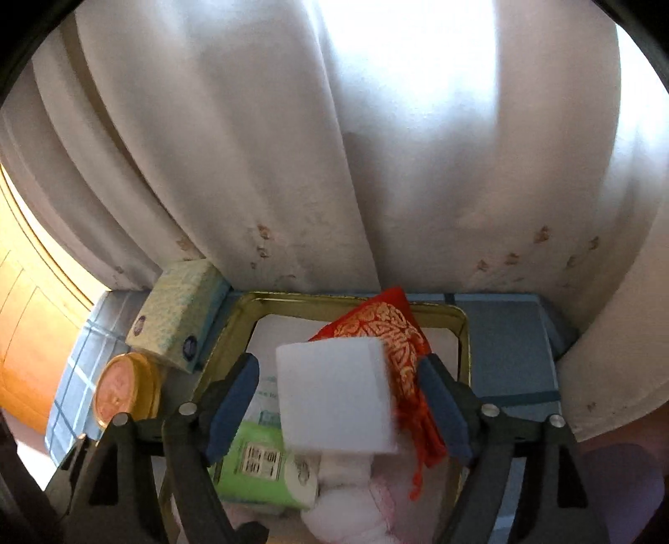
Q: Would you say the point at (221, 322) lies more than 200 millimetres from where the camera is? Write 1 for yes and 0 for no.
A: 1
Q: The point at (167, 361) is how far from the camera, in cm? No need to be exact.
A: It's about 20 centimetres away.
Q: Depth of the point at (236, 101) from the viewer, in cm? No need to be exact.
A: Close to 10 centimetres.
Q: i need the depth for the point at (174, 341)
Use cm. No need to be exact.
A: Looks like 20 centimetres.
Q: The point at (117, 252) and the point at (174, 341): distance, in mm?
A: That's roughly 183 millimetres.
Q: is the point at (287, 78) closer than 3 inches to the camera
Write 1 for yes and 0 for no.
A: 0
